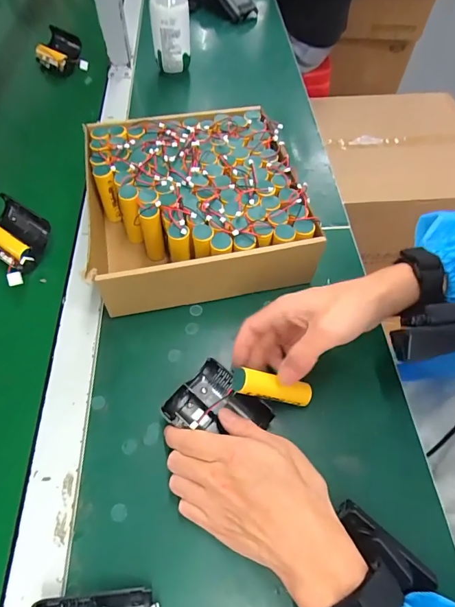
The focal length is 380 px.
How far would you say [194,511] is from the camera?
11.36 inches

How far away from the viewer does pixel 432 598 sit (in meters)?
0.24

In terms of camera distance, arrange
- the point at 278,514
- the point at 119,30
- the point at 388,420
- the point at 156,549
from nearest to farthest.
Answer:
the point at 278,514, the point at 156,549, the point at 388,420, the point at 119,30

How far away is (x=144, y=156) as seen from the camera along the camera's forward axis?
44.1cm

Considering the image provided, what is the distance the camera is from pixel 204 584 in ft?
0.94

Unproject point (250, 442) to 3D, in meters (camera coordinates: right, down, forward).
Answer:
(0.017, 0.105, 0.290)

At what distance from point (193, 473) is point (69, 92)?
70.0 centimetres

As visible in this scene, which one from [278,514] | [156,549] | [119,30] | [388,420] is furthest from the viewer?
[119,30]

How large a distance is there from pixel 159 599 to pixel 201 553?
0.04 meters

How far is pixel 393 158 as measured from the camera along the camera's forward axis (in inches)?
42.94

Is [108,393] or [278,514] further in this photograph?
[108,393]

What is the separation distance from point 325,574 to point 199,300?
25.9cm

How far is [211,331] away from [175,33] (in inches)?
20.76

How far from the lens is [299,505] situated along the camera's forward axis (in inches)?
10.45

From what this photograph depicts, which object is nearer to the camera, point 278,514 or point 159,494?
point 278,514

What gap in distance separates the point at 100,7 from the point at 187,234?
1.714 feet

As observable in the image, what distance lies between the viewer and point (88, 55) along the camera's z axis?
67.3cm

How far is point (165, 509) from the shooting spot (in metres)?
0.31

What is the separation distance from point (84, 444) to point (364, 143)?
105.0 centimetres

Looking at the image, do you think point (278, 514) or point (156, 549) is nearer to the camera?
point (278, 514)

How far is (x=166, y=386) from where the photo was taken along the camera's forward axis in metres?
0.37

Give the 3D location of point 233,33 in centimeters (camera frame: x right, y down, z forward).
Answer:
(1.2, -55.7, 78.3)

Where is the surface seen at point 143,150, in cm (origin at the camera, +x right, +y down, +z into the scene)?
(-9.9, -17.9, 44.1)
